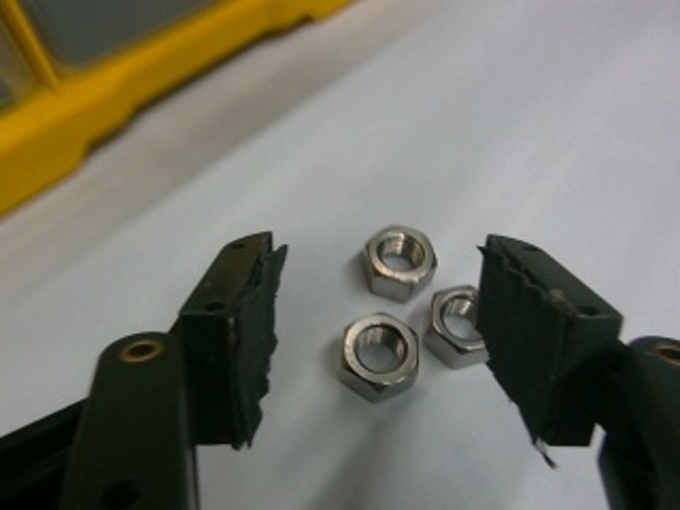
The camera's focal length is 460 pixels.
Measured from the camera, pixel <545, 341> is 7.8cm away.
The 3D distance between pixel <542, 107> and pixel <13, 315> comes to 22.0cm.
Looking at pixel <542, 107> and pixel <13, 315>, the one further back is pixel <542, 107>.
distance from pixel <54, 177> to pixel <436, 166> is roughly 14.4cm
